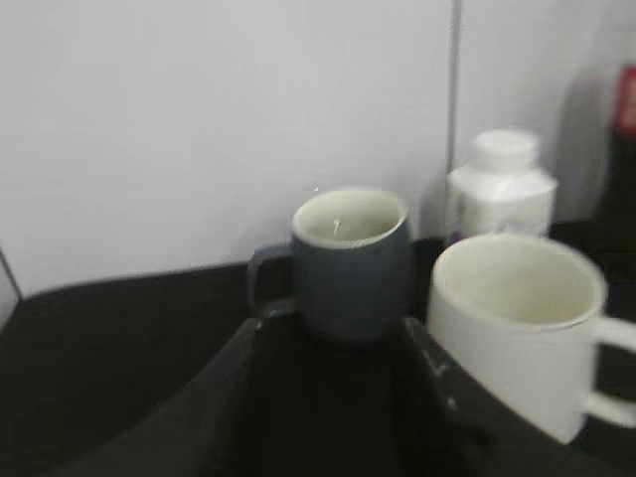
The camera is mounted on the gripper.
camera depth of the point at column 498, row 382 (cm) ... 23
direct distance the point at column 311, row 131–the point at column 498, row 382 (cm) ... 24
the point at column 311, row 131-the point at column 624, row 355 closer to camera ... point at column 624, row 355
